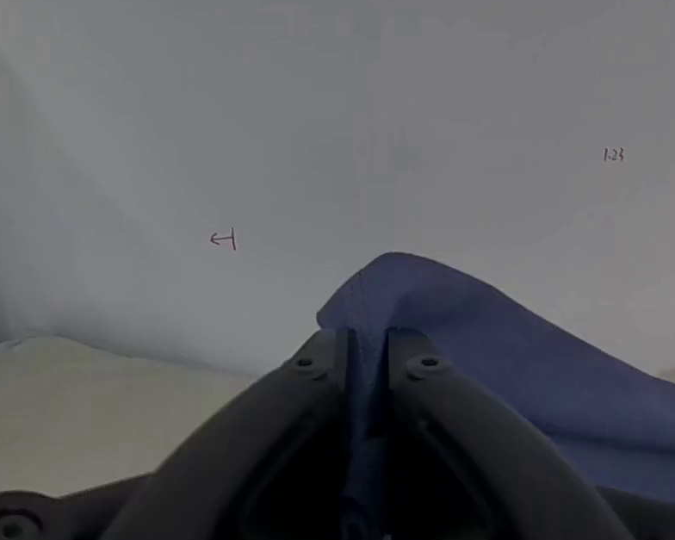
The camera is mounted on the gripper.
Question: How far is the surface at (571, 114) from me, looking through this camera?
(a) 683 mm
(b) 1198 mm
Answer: a

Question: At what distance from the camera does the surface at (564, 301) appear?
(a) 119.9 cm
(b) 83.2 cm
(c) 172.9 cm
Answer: b

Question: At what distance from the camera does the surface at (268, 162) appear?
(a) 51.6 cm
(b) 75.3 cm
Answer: b

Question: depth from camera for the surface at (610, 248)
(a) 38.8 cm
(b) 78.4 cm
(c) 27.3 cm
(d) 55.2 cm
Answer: b

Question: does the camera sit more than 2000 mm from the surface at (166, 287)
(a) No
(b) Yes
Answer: a

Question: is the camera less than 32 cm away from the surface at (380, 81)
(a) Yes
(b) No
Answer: b

